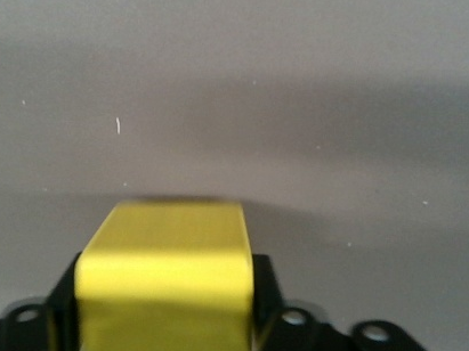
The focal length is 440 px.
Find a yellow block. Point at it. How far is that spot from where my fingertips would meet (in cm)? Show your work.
Where the fingertips would meet: pixel (175, 278), depth ≈ 16.4 cm
Yellow block: pixel (164, 270), depth ≈ 12.6 cm
Forward = object depth - fingertip depth = 12.6 - 16.4 = -3.8 cm
Right of the fingertips ≈ -0.1 cm
Down from the fingertips ≈ -1.6 cm
Total distance = sqrt(forward^2 + right^2 + down^2) = sqrt((-3.8)^2 + (-0.1)^2 + (-1.6)^2) = 4.1 cm
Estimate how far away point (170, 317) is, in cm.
12.7
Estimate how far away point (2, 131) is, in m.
0.19
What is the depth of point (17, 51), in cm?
17.7
